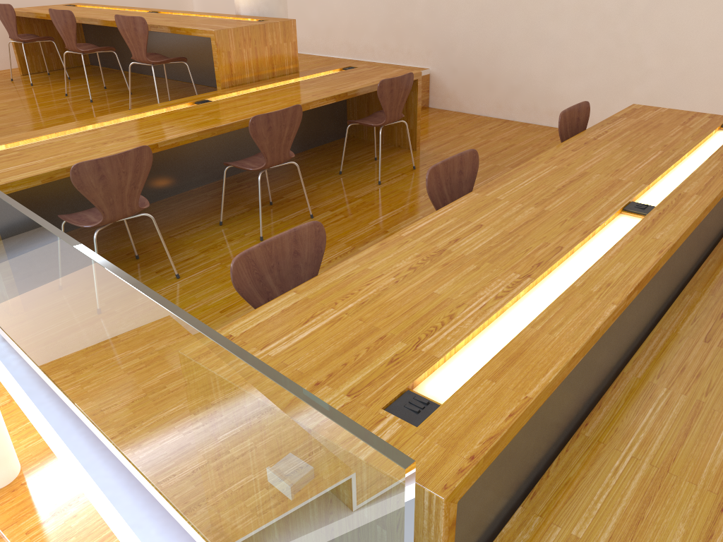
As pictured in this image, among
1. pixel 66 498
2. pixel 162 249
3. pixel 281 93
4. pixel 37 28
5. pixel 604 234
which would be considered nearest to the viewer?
pixel 604 234

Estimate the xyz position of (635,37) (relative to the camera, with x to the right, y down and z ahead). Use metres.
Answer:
(2.12, -1.81, 4.84)

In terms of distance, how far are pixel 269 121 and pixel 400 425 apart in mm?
2385

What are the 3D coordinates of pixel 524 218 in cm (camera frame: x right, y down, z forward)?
(57, -19, 221)

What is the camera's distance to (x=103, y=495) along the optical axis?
2246 mm

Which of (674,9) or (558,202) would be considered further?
(674,9)

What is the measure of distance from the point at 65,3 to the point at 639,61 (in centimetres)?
588

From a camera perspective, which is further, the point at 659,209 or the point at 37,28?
the point at 37,28

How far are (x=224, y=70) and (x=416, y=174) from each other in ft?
4.96

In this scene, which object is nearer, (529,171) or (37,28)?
(529,171)

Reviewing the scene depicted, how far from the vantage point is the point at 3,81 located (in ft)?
19.6

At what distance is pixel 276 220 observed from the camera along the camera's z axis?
3.78 metres

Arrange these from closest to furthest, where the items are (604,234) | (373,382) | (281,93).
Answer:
(373,382), (604,234), (281,93)

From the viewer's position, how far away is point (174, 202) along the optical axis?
4.09m

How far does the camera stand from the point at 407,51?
6.21 m

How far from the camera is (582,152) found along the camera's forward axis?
2.87 meters

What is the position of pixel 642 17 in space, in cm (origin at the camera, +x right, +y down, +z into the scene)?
(214, -192, 476)

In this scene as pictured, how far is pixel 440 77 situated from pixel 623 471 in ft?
16.8

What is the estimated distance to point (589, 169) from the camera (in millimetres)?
2656

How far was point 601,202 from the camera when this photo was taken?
7.62 ft

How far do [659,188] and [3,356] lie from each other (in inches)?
115

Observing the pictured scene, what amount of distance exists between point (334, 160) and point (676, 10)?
2.74 metres

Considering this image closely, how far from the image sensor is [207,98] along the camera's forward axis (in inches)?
160
